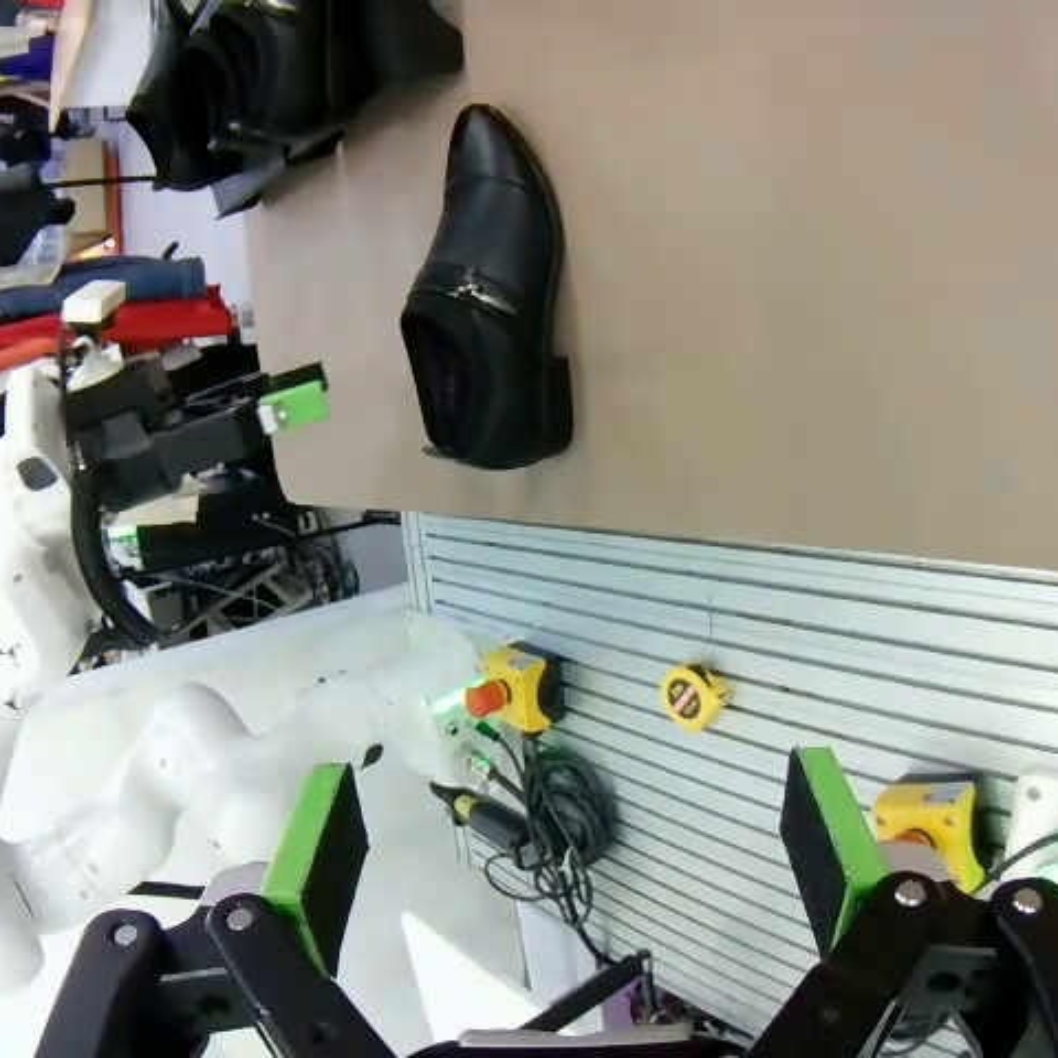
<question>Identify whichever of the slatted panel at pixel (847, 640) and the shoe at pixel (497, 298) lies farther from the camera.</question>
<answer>slatted panel</answer>
